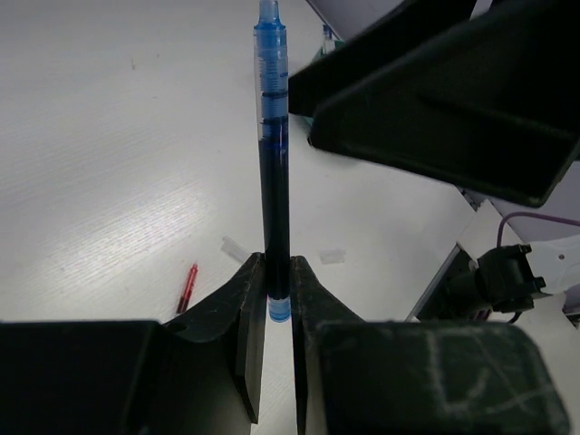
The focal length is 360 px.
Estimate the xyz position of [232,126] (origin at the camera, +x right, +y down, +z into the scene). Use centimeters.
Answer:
(-8.6, -13.7, 50.4)

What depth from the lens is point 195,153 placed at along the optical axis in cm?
45.4

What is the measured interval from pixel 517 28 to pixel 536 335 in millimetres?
733

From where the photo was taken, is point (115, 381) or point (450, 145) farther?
point (450, 145)

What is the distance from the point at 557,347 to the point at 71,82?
35.65 inches

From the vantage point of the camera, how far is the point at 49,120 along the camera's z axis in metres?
0.379

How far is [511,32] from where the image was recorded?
0.100m

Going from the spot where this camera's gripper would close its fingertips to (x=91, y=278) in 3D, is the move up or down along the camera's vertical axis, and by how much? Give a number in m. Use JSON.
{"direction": "down", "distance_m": 0.037}

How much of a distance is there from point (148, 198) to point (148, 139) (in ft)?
0.266

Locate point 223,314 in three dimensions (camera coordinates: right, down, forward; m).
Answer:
(-0.017, 0.022, 0.084)

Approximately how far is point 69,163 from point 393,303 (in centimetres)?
44.8

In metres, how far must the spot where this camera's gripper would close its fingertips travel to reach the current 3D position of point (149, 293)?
0.256

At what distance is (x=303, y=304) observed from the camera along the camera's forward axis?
0.090 meters

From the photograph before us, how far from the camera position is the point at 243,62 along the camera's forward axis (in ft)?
1.875

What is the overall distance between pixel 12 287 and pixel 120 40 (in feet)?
1.128

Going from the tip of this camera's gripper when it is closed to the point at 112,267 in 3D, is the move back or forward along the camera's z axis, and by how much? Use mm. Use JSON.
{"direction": "forward", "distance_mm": 201}

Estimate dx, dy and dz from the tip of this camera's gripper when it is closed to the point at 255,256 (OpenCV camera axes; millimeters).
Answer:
(-9, -3, -10)

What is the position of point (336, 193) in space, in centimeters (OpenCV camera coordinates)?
(6.8, -4.5, 55.2)

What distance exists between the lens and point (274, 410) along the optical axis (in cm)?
37.1

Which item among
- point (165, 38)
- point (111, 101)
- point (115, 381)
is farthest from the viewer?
point (165, 38)

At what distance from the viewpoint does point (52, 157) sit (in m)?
0.365

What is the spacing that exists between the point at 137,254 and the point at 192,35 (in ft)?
1.194

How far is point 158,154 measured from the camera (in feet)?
1.403

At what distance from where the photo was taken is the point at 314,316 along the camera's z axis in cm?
8.2

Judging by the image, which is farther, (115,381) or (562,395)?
(562,395)

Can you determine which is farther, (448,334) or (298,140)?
(298,140)

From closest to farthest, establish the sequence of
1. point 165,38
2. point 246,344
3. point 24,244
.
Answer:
point 246,344
point 24,244
point 165,38
